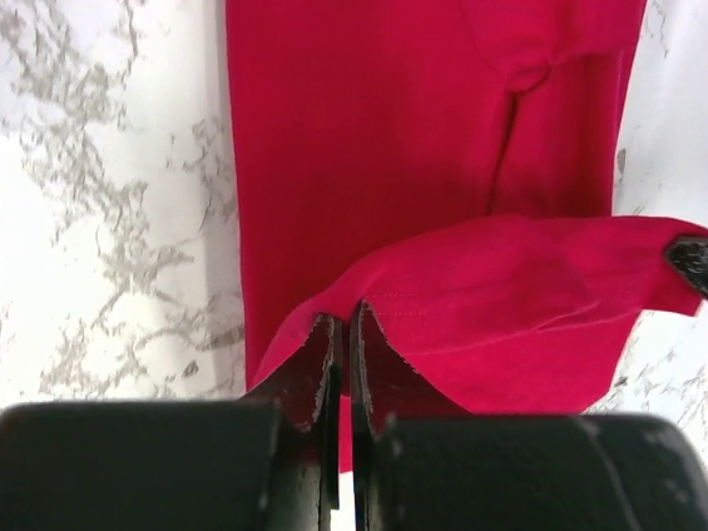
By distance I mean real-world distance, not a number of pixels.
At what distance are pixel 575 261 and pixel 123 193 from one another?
0.187 metres

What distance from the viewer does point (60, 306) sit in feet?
0.619

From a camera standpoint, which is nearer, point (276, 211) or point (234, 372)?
point (276, 211)

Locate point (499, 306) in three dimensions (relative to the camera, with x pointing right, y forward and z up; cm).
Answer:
(5.6, 18.9, -1.6)

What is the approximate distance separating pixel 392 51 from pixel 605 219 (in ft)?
0.392

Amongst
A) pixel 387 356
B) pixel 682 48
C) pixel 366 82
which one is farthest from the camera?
pixel 682 48

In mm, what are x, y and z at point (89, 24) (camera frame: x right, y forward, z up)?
(-90, 164, 82)

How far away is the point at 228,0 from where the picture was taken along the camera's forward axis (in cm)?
17.1

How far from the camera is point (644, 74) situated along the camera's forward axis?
26.8 centimetres

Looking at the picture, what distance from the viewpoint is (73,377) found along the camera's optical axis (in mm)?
199

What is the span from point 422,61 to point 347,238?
0.081 metres

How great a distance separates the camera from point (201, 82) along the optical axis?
183 millimetres

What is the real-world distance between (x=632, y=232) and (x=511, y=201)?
0.055m

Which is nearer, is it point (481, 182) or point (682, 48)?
point (481, 182)

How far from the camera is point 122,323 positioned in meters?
0.200

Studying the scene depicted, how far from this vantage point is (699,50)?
279 millimetres

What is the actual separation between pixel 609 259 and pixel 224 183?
17.0 centimetres

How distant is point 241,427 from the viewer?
3.3cm

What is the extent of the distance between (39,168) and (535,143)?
212 mm

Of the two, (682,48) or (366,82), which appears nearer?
(366,82)

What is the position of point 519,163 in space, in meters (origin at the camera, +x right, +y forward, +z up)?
(0.081, 0.238, 0.050)

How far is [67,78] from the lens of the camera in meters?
0.166

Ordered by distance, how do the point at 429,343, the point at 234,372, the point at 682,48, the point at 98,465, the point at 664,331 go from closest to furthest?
the point at 98,465 < the point at 429,343 < the point at 234,372 < the point at 682,48 < the point at 664,331
